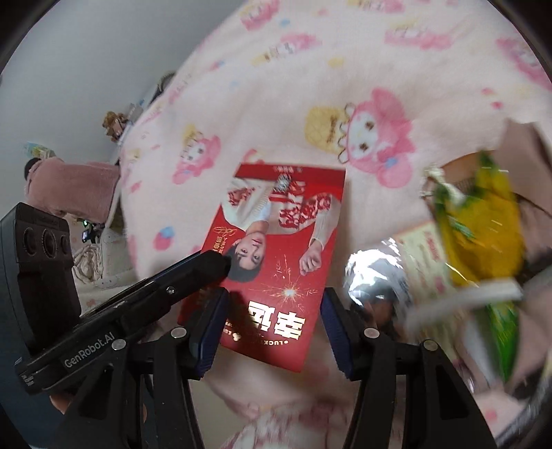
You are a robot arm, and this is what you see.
Operator: distance camera the point at (128,103)
In m, please. Use a full sentence.
Robot: The point at (128,103) lies at roughly 1.094 meters from the camera.
Operator: Tell me the depth offset from the point at (268,276) to the point at (170,129). In m, please. Use a full sentence.
Robot: Behind the point at (268,276), at a greater camera distance, sits the point at (170,129), by 0.197 meters.
Operator: Is the point at (391,86) more in the foreground than the point at (234,140)? (yes/no)
Robot: Yes.
Operator: So how far away from us is the point at (336,165) in this picture, in m? Use a full sentence.
Robot: The picture puts the point at (336,165) at a depth of 0.166 meters.
Operator: Distance from the point at (268,276) to the point at (336,165), in m? Use a full sentence.
Robot: The distance separating the point at (336,165) and the point at (268,276) is roughly 0.110 meters.
